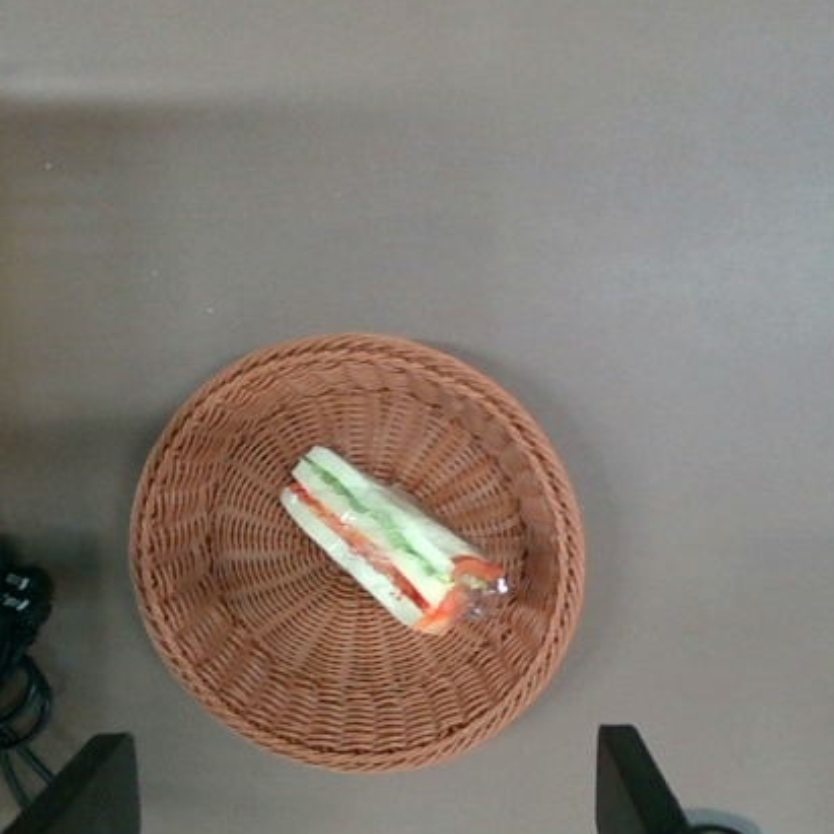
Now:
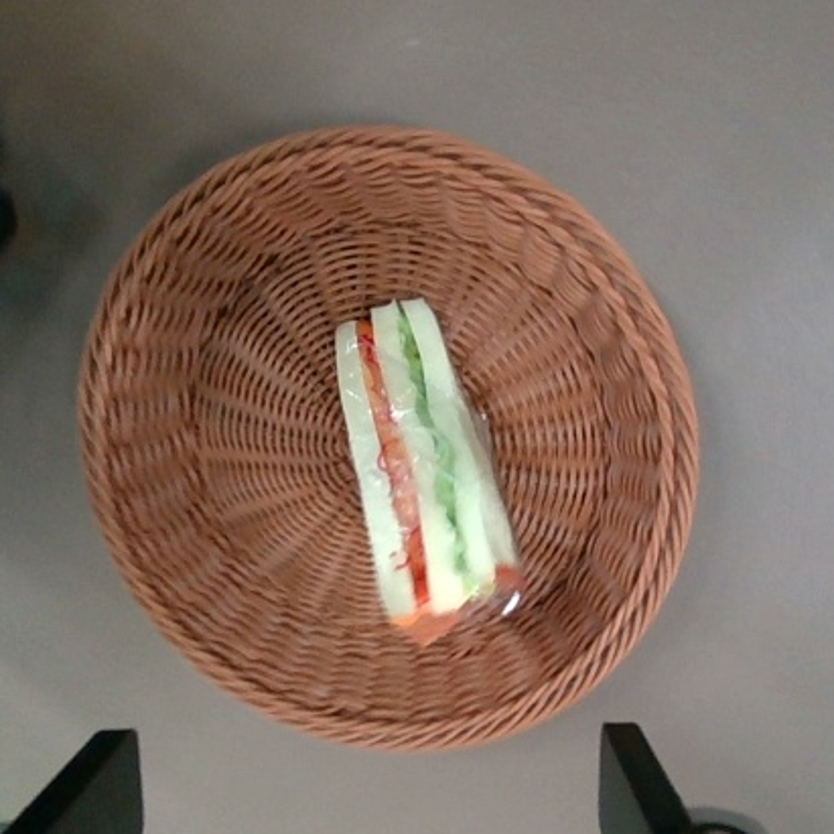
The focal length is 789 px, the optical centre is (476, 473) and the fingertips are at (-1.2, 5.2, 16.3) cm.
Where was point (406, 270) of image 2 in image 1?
[297, 436]
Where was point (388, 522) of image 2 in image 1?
[376, 578]
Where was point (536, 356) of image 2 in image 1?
[407, 430]
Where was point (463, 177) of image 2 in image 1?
[287, 364]
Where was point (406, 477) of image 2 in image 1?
[371, 548]
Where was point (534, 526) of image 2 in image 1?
[481, 531]
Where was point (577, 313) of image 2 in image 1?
[410, 388]
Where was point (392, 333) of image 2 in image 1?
[312, 477]
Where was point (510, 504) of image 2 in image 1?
[454, 526]
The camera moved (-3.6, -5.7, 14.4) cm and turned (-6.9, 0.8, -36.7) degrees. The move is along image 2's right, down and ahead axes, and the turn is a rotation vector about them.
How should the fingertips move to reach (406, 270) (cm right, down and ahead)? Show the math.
Match in image 1: (297, 436)
Lens distortion: small
Corrected for the turn = (297, 436) rotated by (6.9, -0.8, 36.7) degrees = (371, 240)
Parallax in x = 371 - 406 = -35 px
Pixels from centre = 371 - 476 = -105 px
Depth = (focal length * move right - pixels from centre * move ahead) / parallax = (789 * (-3.6) - (-105) * 14.4) / (-35) = (-2840.4 - (-1512)) / (-35) = -1328.4 / (-35) = 38.0 cm
Right of the camera = (x - centre x) * depth / focal length = (406 - 476) * 38.0 / 789 = -3.4 cm
Down from the camera = (y - centre y) * depth / focal length = (270 - 473) * 38.0 / 789 = -9.8 cm
From the fingertips = (right, down, depth) - fingertips = (-3.4, -9.8, 38.0) - (-1.2, 5.2, 16.3) = (-2.2, -15.0, 21.7) cm
Would the fingertips close on that exact spot? no
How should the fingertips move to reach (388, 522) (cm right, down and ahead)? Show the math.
Match in image 1: (376, 578)
Lens distortion: small
Corrected for the turn = (376, 578) rotated by (6.9, -0.8, 36.7) degrees = (352, 405)
Parallax in y = 405 - 522 = -117 px
Pixels from centre = 405 - 473 = -68 px
Depth = (focal length * move down - pixels from centre * move ahead) / parallax = (789 * (-5.7) - (-68) * 14.4) / (-117) = (-4497.3 - (-979.2)) / (-117) = -3518.1 / (-117) = 30.1 cm
Right of the camera = (x - centre x) * depth / focal length = (388 - 476) * 30.1 / 789 = -3.4 cm
Down from the camera = (y - centre y) * depth / focal length = (522 - 473) * 30.1 / 789 = 1.9 cm
From the fingertips = (right, down, depth) - fingertips = (-3.4, 1.9, 30.1) - (-1.2, 5.2, 16.3) = (-2.2, -3.3, 13.8) cm
Would the fingertips close on that exact spot? no
